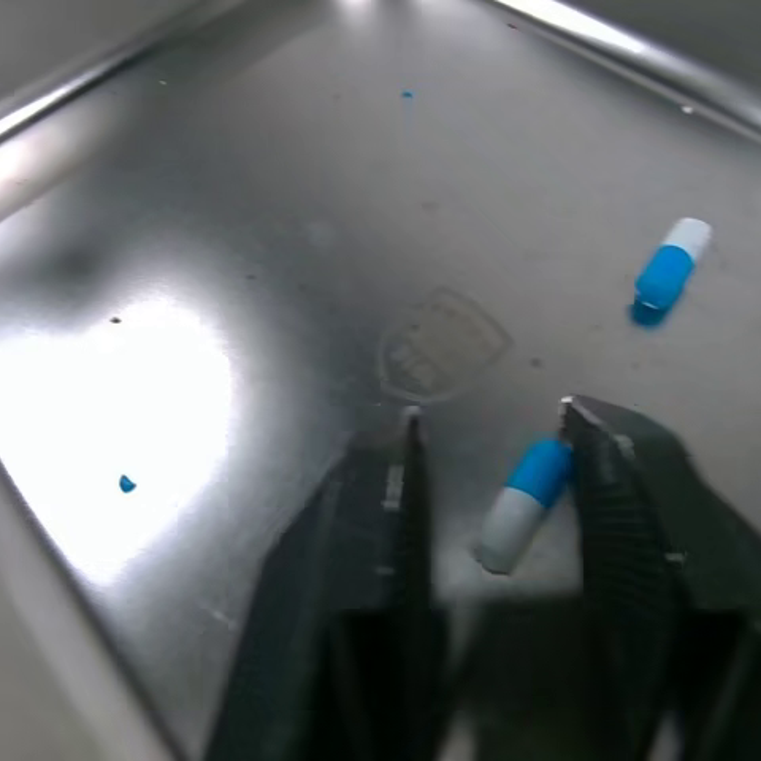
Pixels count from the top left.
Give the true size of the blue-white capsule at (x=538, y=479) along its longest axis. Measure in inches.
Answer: about 0.9 inches
